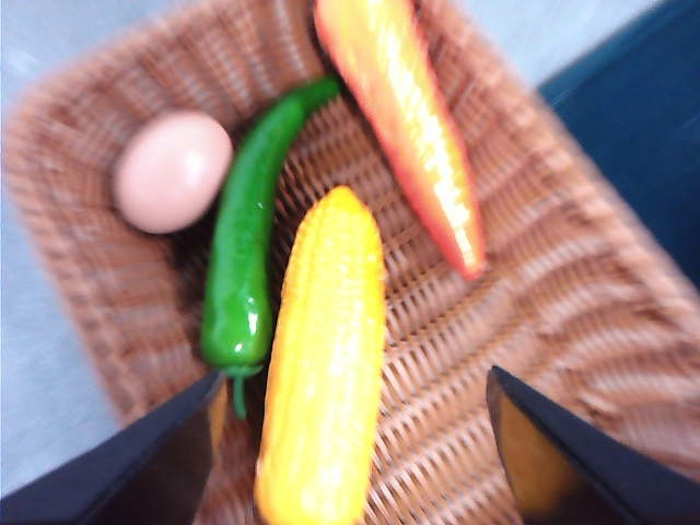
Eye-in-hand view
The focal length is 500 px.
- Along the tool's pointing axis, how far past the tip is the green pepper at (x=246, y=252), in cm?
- Roughly 9.8 centimeters ahead of the tips.
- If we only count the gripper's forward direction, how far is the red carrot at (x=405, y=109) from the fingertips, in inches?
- The red carrot at (x=405, y=109): 4.6 inches.
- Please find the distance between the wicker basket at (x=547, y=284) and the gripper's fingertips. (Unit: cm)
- Around 12.6 centimeters to the wicker basket at (x=547, y=284).
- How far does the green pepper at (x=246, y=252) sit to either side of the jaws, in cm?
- 4.9 centimeters to the left, approximately.
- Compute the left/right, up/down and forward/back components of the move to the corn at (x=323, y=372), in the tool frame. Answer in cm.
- It's 1.4 centimeters to the left, 3.1 centimeters down and 5.3 centimeters forward in the gripper's frame.
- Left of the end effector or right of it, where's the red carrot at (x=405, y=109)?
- Right, no doubt.
